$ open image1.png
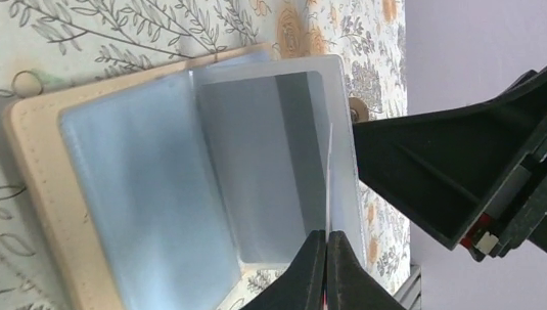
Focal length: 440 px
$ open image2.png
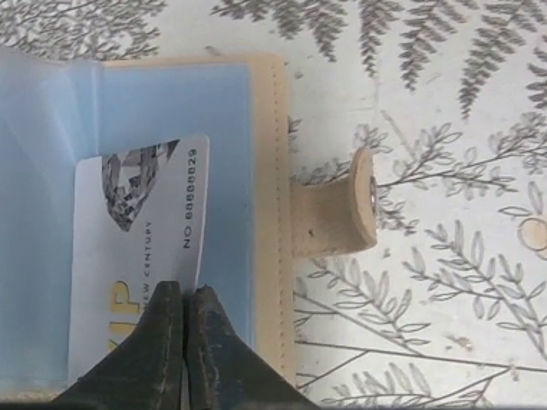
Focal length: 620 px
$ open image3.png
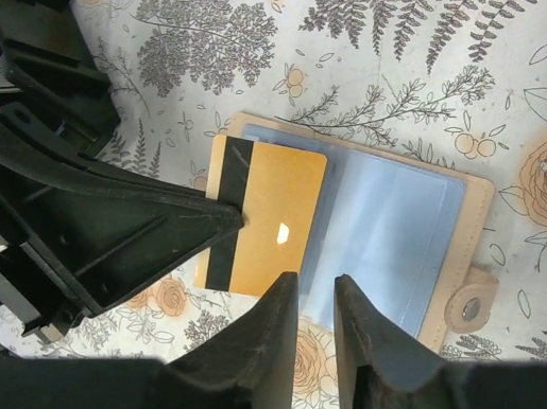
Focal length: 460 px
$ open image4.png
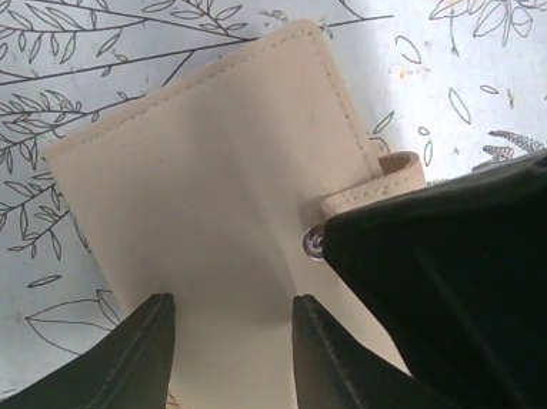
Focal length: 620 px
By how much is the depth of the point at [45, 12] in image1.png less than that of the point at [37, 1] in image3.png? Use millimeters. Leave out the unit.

228

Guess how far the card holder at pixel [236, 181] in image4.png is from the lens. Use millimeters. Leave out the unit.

149

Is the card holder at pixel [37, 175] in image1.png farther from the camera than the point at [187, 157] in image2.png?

No.

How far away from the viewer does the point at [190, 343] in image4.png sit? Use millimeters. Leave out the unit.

150

